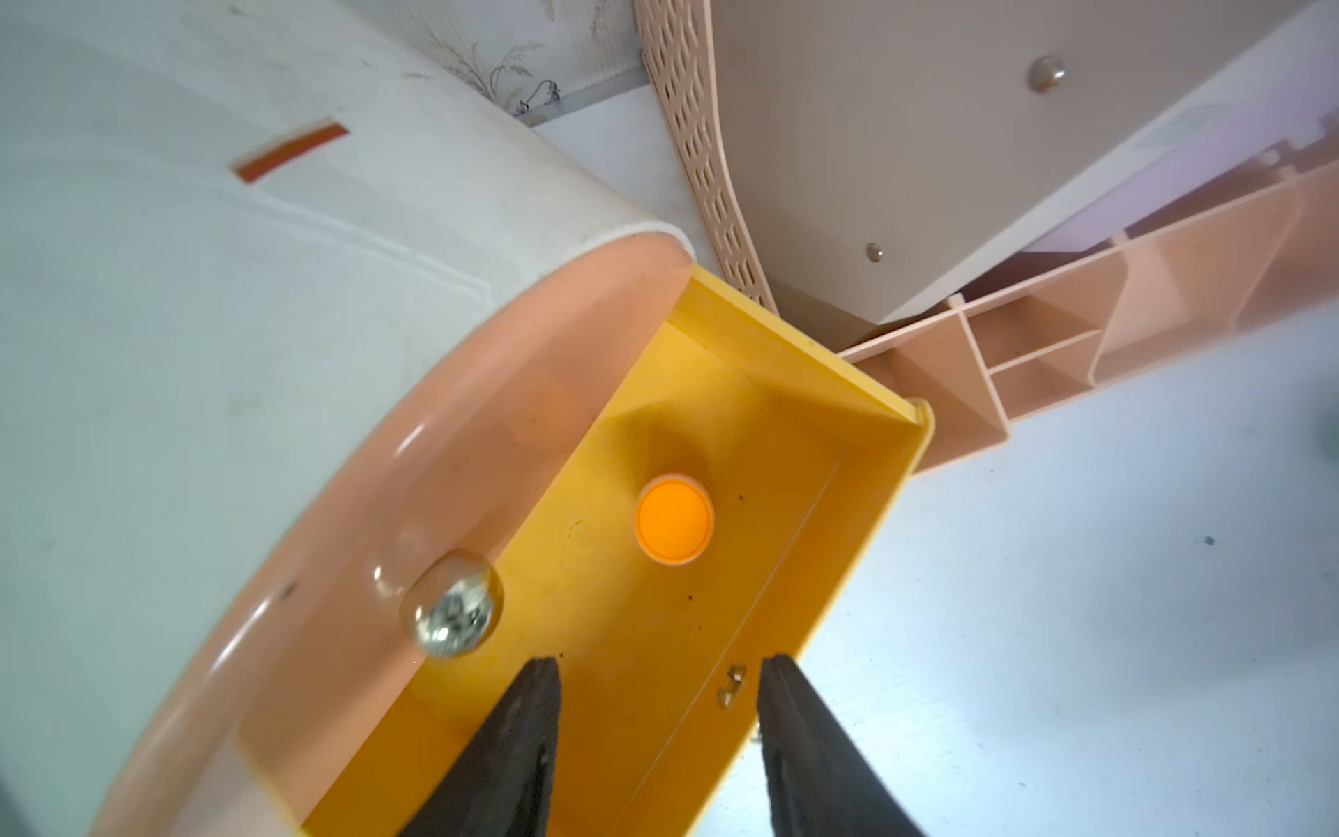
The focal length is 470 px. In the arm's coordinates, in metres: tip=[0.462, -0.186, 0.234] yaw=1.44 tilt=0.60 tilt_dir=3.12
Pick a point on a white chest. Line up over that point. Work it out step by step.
White chest: pixel (217, 289)
Where the gripper would land: (682, 565)
Error right in the picture: about -0.078 m
Error up in the picture: about 0.069 m
Picture right, in the arm's axes = (cos(yaw), sin(yaw)) = (cos(1.44), sin(1.44)) = (0.130, 0.991)
Picture up, in the arm's axes = (-sin(yaw), cos(yaw)) = (-0.991, 0.130)
Move = error right * picture right + error up * picture up = -0.078 * (0.130, 0.991) + 0.069 * (-0.991, 0.130) = (-0.079, -0.068) m
Target = tip + move = (0.462, -0.186) + (-0.079, -0.068) = (0.383, -0.254) m
Length of the move = sqrt((-0.079)^2 + (-0.068)^2) = 0.104 m
Already lined up (within 0.02 m)? 0.104 >= 0.02, so no
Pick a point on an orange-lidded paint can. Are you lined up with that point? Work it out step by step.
Orange-lidded paint can: pixel (674, 519)
Where the gripper would land: (682, 565)
Error right in the picture: about -0.002 m
Error up in the picture: about 0.022 m
Picture right, in the arm's axes = (cos(yaw), sin(yaw)) = (cos(1.44), sin(1.44)) = (0.130, 0.991)
Picture up, in the arm's axes = (-sin(yaw), cos(yaw)) = (-0.991, 0.130)
Move = error right * picture right + error up * picture up = -0.002 * (0.130, 0.991) + 0.022 * (-0.991, 0.130) = (-0.022, 0.001) m
Target = tip + move = (0.462, -0.186) + (-0.022, 0.001) = (0.440, -0.185) m
Length of the move = sqrt((-0.022)^2 + 0.001^2) = 0.022 m
Lined up (within 0.02 m)? 0.022 >= 0.02, so no
